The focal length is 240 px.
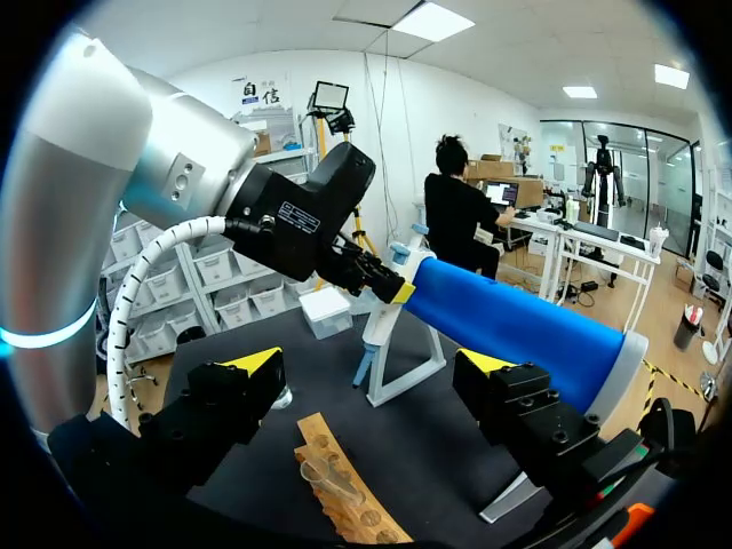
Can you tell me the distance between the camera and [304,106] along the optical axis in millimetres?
1917

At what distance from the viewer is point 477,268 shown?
156.4 cm

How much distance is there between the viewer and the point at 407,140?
8.367 ft

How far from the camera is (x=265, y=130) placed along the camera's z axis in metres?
1.595

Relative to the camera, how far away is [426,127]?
2.611 metres

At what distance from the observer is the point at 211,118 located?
11.1 cm

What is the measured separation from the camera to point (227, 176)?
120mm

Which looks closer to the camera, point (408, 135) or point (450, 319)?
point (450, 319)

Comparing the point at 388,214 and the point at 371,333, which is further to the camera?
the point at 388,214

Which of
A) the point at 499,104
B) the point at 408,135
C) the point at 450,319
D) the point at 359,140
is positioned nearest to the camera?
the point at 450,319

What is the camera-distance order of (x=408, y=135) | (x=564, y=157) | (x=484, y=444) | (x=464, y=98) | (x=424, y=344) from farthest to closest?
(x=564, y=157)
(x=464, y=98)
(x=408, y=135)
(x=424, y=344)
(x=484, y=444)

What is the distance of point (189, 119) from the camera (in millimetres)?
98

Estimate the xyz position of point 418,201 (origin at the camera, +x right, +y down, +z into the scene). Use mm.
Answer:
(501, -697, 2463)

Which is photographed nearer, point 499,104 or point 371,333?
point 371,333

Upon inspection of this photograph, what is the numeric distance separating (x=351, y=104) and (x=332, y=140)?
47.2cm

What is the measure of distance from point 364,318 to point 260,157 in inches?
57.19

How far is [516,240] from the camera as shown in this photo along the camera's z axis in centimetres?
280.6

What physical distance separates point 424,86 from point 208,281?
3.249 meters

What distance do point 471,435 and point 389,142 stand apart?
2.736 m

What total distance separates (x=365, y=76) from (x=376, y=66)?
0.227m

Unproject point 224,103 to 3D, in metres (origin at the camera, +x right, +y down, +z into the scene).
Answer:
(-1.354, -1.522, 1.540)

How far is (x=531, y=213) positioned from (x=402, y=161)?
1567 mm

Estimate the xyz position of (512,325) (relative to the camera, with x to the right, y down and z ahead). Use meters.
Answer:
(0.114, 0.046, 0.166)
